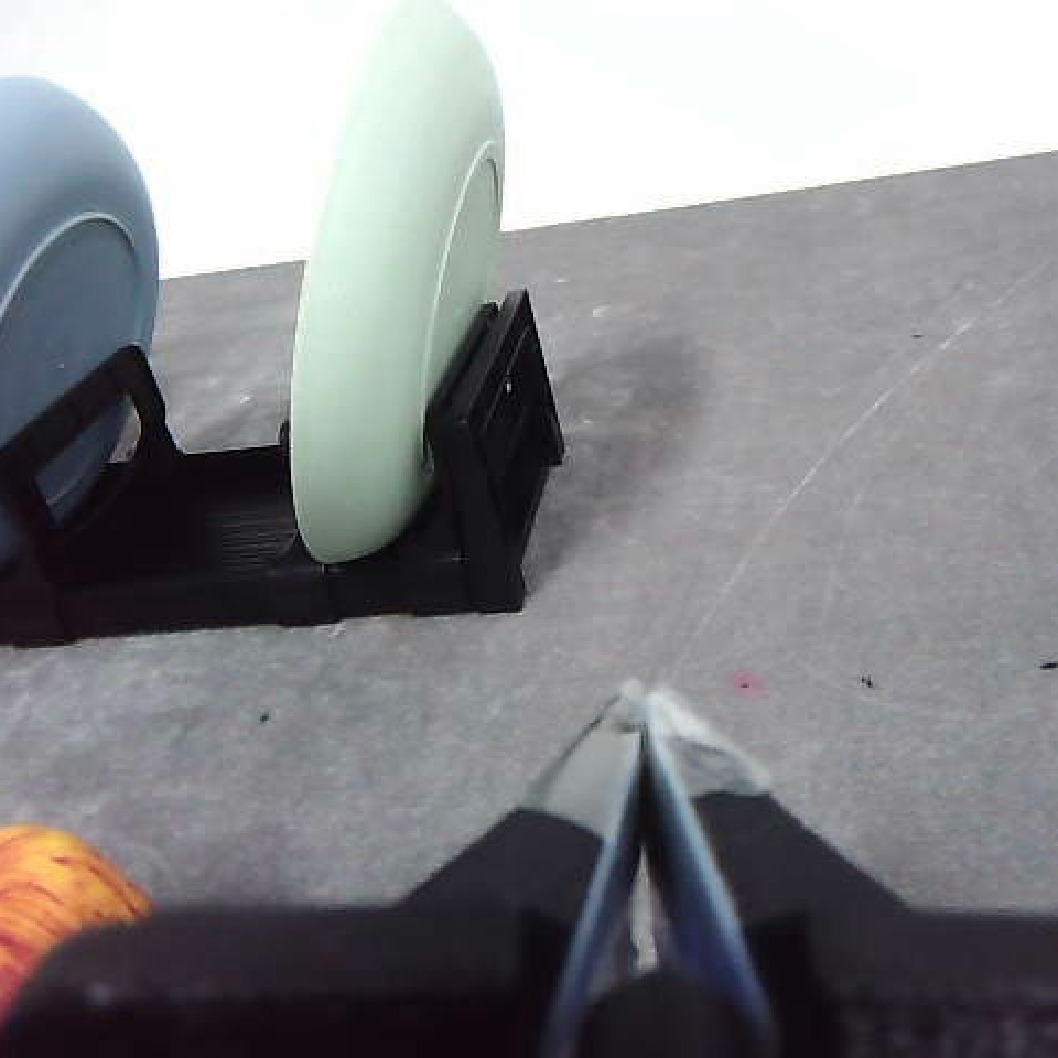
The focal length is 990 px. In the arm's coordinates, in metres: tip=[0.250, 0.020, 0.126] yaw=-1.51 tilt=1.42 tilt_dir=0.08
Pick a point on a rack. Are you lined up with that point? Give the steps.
Rack: pixel (252, 541)
Spot straight below the gripper: below the picture
Error right in the picture ≈ -0.183 m
Error up in the picture ≈ 0.261 m
Picture right, in the arm's axes = (cos(yaw), sin(yaw)) = (cos(-1.51), sin(-1.51)) = (0.061, -0.998)
Picture up, in the arm's axes = (-sin(yaw), cos(yaw)) = (0.998, 0.061)
Move = error right * picture right + error up * picture up = -0.183 * (0.061, -0.998) + 0.261 * (0.998, 0.061) = (0.249, 0.199) m
Target = tip + move = (0.250, 0.020) + (0.249, 0.199) = (0.499, 0.219) m
Length of the move = sqrt(0.249^2 + 0.199^2) = 0.319 m
Lined up (within 0.02 m)? 0.319 >= 0.02, so no
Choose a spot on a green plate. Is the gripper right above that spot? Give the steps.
Green plate: pixel (395, 287)
Spot straight below the gripper: below the picture
Error right in the picture ≈ -0.070 m
Error up in the picture ≈ 0.173 m
Picture right, in the arm's axes = (cos(yaw), sin(yaw)) = (cos(-1.51), sin(-1.51)) = (0.061, -0.998)
Picture up, in the arm's axes = (-sin(yaw), cos(yaw)) = (0.998, 0.061)
Move = error right * picture right + error up * picture up = -0.070 * (0.061, -0.998) + 0.173 * (0.998, 0.061) = (0.168, 0.080) m
Target = tip + move = (0.250, 0.020) + (0.168, 0.080) = (0.418, 0.100) m
Length of the move = sqrt(0.168^2 + 0.080^2) = 0.186 m
Lined up (within 0.02 m)? 0.186 >= 0.02, so no
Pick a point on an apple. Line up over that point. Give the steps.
Apple: pixel (9, 926)
Spot straight below the gripper: below the picture
Error right in the picture ≈ -0.133 m
Error up in the picture ≈ 0.026 m
Picture right, in the arm's axes = (cos(yaw), sin(yaw)) = (cos(-1.51), sin(-1.51)) = (0.061, -0.998)
Picture up, in the arm's axes = (-sin(yaw), cos(yaw)) = (0.998, 0.061)
Move = error right * picture right + error up * picture up = -0.133 * (0.061, -0.998) + 0.026 * (0.998, 0.061) = (0.018, 0.134) m
Target = tip + move = (0.250, 0.020) + (0.018, 0.134) = (0.268, 0.154) m
Length of the move = sqrt(0.018^2 + 0.134^2) = 0.135 m
Lined up already (within 0.02 m)? 0.135 >= 0.02, so no
